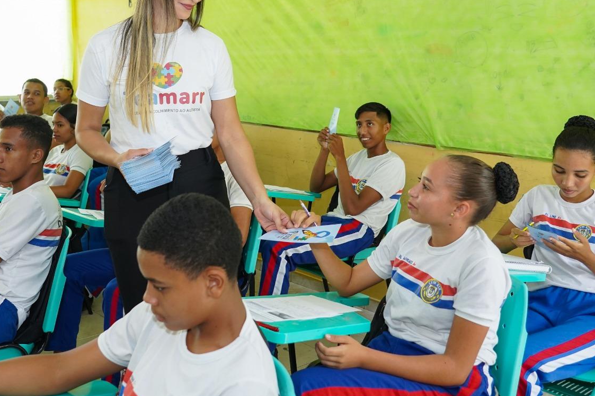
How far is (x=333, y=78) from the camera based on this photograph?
395 centimetres

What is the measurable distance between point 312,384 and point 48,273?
1.00 meters

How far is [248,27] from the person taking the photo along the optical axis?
14.8 ft

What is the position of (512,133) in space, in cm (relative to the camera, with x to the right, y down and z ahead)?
(100, -30, 316)

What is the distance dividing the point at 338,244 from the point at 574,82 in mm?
1270

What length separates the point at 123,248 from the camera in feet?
5.81

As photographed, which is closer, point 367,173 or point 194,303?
point 194,303

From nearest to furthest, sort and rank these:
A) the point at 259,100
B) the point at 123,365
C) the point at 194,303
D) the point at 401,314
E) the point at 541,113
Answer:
1. the point at 194,303
2. the point at 123,365
3. the point at 401,314
4. the point at 541,113
5. the point at 259,100

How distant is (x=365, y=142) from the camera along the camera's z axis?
139 inches

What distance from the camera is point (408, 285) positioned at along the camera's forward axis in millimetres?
1731

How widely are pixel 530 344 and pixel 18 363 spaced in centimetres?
144

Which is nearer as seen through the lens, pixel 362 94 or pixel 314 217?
pixel 314 217

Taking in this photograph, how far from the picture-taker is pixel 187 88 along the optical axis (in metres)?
1.79

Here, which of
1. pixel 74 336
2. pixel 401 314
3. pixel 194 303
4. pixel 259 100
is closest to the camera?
pixel 194 303

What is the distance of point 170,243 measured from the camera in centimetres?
105

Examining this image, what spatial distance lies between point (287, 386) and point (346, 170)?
2418 mm

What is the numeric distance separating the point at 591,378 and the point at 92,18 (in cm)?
566

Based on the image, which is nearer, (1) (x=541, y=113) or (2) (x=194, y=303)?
(2) (x=194, y=303)

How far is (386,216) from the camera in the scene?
3.39 m

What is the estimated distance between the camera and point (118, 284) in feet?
5.98

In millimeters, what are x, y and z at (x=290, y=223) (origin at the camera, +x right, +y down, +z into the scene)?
(-19, 65, 1746)

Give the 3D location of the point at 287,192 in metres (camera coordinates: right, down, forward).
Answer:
(-0.05, -0.03, 3.43)

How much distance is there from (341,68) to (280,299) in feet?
7.92
